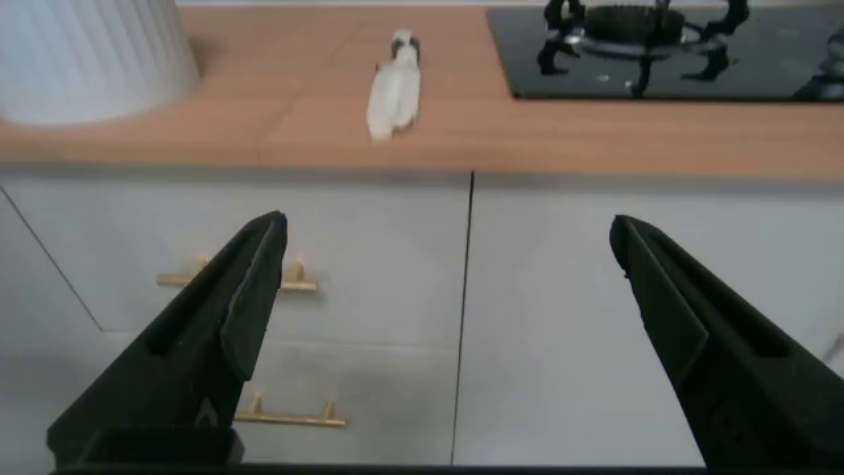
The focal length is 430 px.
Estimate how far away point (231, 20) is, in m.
0.601
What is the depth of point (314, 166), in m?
0.317
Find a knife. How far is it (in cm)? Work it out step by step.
Position in the image: (394, 90)
Edges: (372, 84), (419, 87)
Apparent size = √((419 - 372)² + (87 - 84)²) = 47 px
Physical size ≈ 3.8 cm
Depth = focal length · physical size / apparent size = 430 · 3.8 / 47 = 34.8 cm
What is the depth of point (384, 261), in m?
0.399
